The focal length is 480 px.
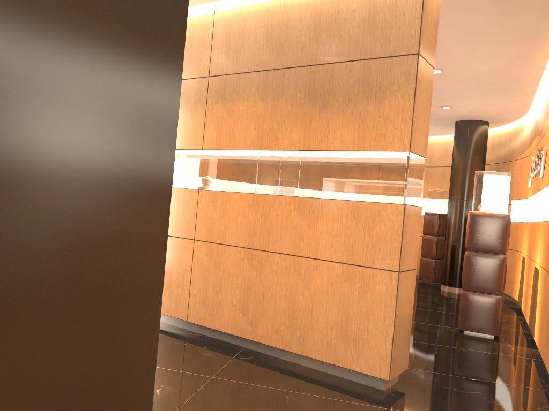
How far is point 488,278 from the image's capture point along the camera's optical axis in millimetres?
5706

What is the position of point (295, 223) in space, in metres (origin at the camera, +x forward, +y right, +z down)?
(4.14, 0.18, 0.16)

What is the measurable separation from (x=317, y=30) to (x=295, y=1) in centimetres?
39

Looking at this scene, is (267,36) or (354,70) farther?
(267,36)

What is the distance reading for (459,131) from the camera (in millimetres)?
9173

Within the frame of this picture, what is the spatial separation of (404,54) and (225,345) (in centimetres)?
299

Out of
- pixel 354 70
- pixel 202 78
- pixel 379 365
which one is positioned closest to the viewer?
pixel 379 365

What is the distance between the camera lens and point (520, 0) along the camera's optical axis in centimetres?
412

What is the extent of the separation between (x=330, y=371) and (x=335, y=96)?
230 cm

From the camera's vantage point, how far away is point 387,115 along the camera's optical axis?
3.71m

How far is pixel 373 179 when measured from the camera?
3.76 m

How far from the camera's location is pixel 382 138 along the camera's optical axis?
3.73 m

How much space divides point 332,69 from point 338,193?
106cm

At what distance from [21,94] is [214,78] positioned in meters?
4.35

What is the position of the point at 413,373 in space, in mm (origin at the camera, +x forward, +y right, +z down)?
(4147, 1209, 1466)

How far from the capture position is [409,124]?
11.8 feet

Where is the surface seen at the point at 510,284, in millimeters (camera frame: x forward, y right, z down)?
(8587, 4265, 1438)

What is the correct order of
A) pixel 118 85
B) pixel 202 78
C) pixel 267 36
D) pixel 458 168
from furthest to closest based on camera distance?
pixel 458 168 → pixel 202 78 → pixel 267 36 → pixel 118 85

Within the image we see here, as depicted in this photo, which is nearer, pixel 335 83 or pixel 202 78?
pixel 335 83

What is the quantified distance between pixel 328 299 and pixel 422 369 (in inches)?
46.5

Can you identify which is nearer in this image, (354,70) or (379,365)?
(379,365)

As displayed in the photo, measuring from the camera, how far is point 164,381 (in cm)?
347

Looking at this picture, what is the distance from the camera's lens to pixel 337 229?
3.91m
